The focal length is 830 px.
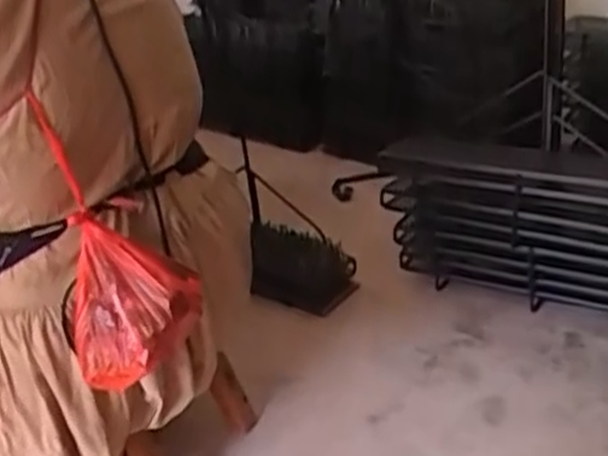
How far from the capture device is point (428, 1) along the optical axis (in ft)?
6.991

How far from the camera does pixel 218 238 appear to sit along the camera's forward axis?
1.276 m

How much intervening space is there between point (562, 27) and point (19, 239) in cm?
138.6

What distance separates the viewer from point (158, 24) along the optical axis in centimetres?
114.2

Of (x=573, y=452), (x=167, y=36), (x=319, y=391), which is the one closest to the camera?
(x=167, y=36)

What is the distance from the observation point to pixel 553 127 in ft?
5.568

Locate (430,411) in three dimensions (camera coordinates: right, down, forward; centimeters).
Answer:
(23.0, 33.5, 150.7)

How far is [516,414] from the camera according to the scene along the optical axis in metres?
1.496

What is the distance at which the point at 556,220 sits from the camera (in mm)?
1552

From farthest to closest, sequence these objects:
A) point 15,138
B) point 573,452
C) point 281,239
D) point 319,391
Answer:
1. point 281,239
2. point 319,391
3. point 573,452
4. point 15,138

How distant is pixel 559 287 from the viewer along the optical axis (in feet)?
5.603

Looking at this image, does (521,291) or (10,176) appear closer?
(10,176)

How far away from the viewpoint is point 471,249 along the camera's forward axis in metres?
1.743

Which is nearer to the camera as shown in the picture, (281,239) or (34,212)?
(34,212)

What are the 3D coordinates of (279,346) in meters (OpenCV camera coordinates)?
(-0.054, 0.258, 1.802)

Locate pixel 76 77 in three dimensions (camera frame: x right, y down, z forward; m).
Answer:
(-0.280, -0.185, 1.027)

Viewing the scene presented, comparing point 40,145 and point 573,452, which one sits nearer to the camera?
point 40,145

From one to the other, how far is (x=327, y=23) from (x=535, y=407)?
1.450 metres

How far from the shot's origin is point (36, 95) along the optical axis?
99.6 cm

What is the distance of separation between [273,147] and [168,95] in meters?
1.508

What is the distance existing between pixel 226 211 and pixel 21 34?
422mm

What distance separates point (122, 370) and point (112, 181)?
25.5 cm

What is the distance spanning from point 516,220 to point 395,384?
1.310 feet
